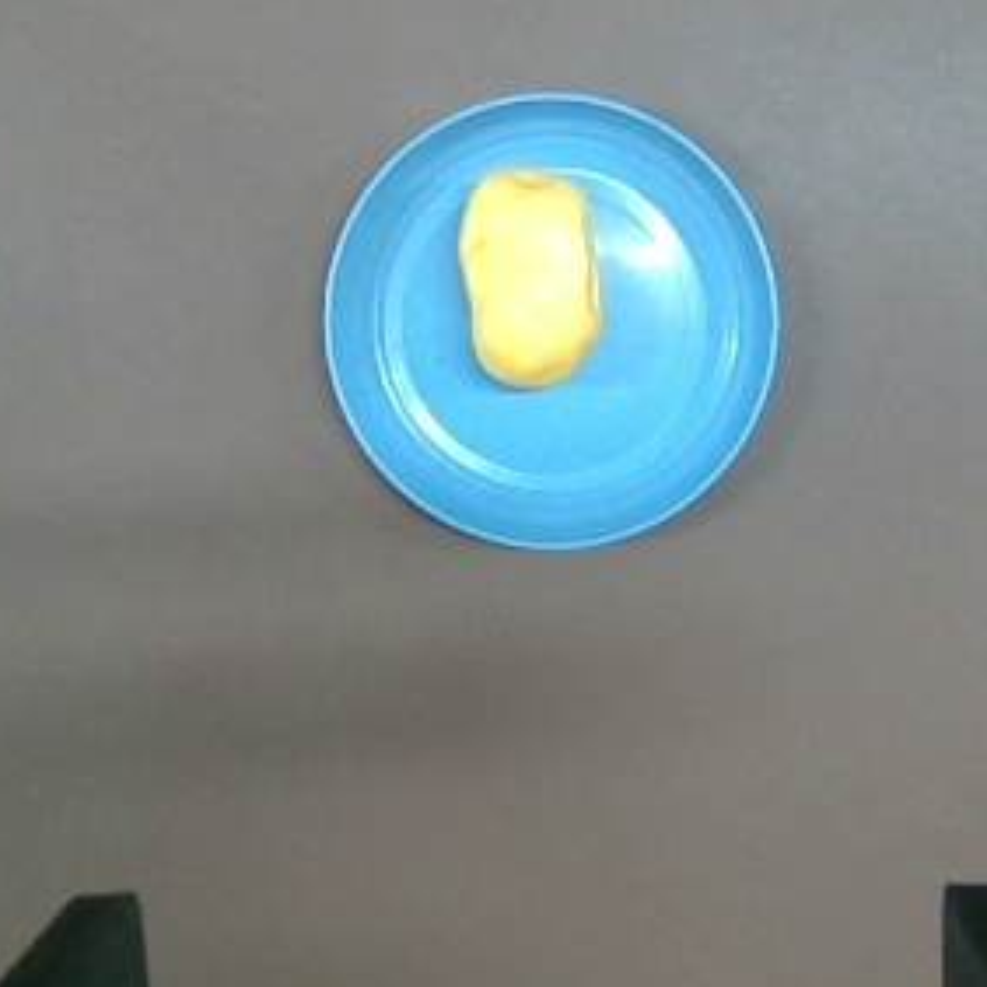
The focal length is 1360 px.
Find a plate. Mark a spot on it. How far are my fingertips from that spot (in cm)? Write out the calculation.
Where the fingertips would meet: at (545, 911), depth ≈ 16.4 cm
Plate: at (582, 463), depth ≈ 60.5 cm
Ahead = object depth − fingertip depth = 60.5 − 16.4 = 44.1 cm
Right of the fingertips ≈ -1.2 cm
Down from the fingertips ≈ -4.0 cm
Straight-line distance = √(ahead² + right² + down²) = √(44.1² + (-1.2)² + (-4.0)²) = 44.3 cm
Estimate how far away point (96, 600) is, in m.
0.624
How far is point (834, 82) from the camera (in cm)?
59.6
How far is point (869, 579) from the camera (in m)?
0.616
